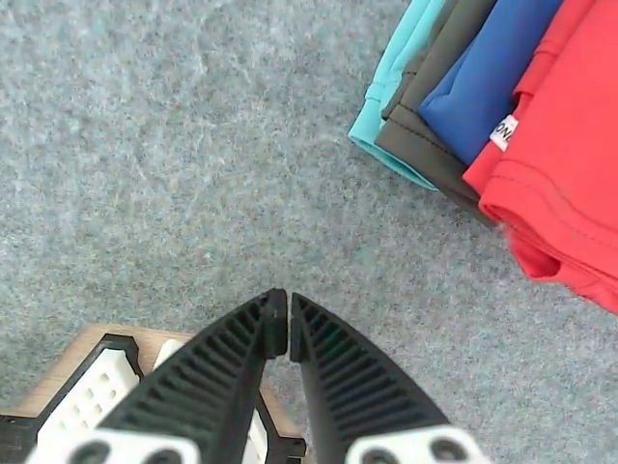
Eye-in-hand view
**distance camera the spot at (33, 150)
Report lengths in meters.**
about 0.194 m

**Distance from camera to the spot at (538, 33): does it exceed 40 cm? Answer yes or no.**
no

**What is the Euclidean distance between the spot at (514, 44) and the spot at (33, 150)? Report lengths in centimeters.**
about 20.3 cm

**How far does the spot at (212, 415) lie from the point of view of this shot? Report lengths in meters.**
about 0.083 m

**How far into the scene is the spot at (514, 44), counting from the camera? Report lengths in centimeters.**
about 15.9 cm

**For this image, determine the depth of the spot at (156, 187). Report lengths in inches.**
about 8.1 in

